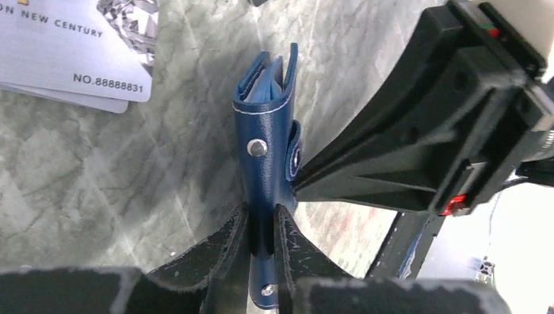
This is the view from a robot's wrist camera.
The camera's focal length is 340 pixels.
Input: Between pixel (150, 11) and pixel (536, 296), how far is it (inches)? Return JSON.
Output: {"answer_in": 99.5}
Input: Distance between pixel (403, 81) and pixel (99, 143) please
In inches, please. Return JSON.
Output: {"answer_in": 5.6}
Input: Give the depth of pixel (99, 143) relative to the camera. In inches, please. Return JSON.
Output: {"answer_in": 5.2}
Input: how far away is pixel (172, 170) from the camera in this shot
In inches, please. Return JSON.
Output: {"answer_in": 6.2}
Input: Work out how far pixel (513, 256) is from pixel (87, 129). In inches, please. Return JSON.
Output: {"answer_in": 79.5}
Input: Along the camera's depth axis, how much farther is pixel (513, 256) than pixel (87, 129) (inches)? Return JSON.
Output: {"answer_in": 59.6}
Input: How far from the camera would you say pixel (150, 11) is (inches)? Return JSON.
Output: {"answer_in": 5.3}
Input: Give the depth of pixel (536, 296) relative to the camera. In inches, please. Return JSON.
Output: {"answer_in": 75.8}
